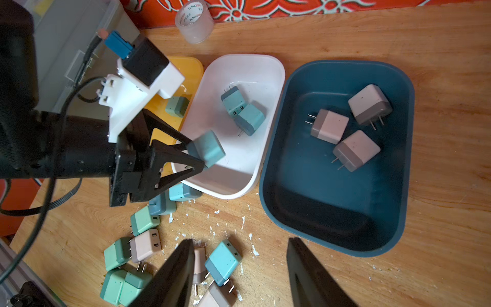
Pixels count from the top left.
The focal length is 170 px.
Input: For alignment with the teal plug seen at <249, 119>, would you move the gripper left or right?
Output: Right, judging by the image.
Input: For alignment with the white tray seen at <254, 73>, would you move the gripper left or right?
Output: Right, judging by the image.
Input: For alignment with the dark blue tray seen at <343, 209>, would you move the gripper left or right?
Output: Right, judging by the image.
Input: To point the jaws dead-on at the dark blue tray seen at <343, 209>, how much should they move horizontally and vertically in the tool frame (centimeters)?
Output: Move 15.4 cm right and 10.3 cm down.
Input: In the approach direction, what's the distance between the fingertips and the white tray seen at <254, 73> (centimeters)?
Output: 32.6 cm along the approach axis.
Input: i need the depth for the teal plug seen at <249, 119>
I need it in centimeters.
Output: It's 32.5 cm away.
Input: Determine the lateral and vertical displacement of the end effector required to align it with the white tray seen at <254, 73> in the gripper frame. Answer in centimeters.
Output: Go 2.7 cm right and 6.1 cm up.
